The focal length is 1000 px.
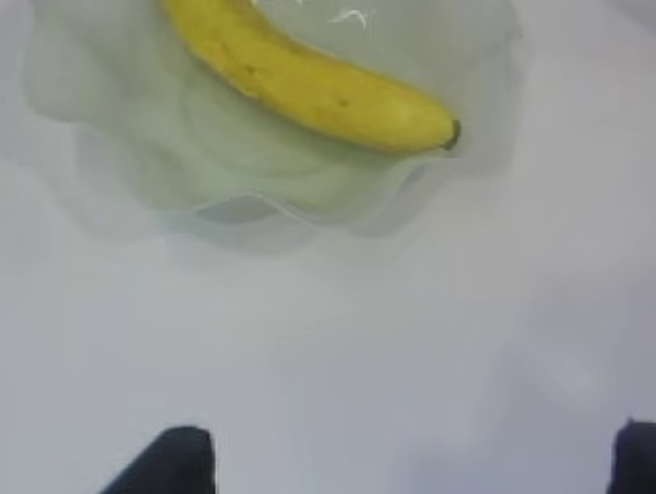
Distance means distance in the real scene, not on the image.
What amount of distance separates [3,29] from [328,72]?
18.1 centimetres

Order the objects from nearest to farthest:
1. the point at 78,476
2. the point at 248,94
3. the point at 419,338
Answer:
the point at 78,476 → the point at 419,338 → the point at 248,94

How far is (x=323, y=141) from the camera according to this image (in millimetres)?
467

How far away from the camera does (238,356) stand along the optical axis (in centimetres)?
41.4

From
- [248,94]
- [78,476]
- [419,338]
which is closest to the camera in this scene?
[78,476]

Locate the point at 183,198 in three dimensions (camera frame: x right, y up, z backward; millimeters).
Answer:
(-64, 22, -452)

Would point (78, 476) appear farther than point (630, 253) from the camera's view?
No

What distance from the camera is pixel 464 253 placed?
0.44 m

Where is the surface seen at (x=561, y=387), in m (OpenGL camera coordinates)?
(0.096, -0.058, -0.408)

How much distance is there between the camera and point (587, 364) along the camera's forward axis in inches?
16.30

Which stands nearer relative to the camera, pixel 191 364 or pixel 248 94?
pixel 191 364

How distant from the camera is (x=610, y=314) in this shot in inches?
16.83

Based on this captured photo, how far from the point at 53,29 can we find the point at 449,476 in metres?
0.26

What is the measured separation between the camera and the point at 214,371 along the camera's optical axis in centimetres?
41.0

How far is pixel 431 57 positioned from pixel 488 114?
5.2cm

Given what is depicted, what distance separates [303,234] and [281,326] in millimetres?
47

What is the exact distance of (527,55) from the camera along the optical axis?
1.681ft

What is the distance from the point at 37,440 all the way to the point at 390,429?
0.14 meters

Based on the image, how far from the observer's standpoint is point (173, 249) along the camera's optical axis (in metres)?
0.44

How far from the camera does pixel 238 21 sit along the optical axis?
461 millimetres

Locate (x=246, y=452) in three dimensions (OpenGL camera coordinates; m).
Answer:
(-0.031, -0.079, -0.392)

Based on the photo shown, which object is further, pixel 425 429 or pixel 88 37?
pixel 88 37

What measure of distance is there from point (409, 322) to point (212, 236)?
0.315ft
